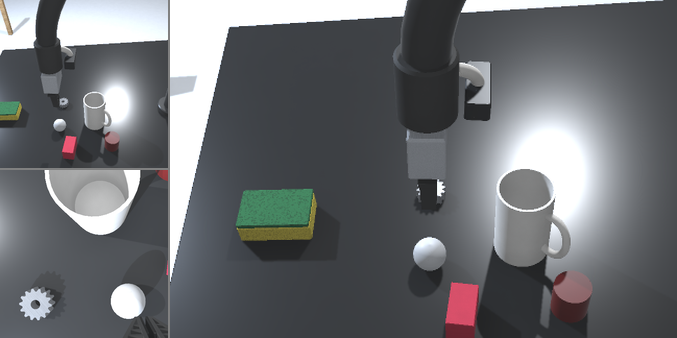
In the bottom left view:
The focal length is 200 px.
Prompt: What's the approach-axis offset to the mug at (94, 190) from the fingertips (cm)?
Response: approx. 11.6 cm

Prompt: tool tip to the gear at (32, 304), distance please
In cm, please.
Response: approx. 16.8 cm

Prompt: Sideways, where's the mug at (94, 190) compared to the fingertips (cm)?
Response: 4.7 cm to the left

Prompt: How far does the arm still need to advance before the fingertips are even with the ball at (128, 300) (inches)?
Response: approx. 3.2 in

